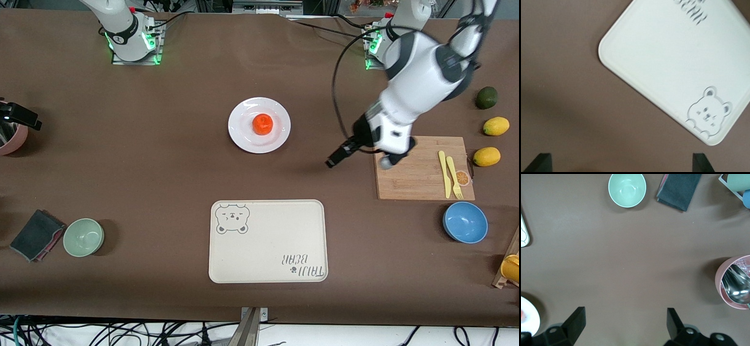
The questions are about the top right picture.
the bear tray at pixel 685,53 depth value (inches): 19.2
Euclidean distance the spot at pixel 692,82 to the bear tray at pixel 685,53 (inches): 2.7
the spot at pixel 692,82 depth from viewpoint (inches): 20.3
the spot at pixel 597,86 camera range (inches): 17.2
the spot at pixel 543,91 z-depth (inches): 15.8
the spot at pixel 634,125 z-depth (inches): 19.2
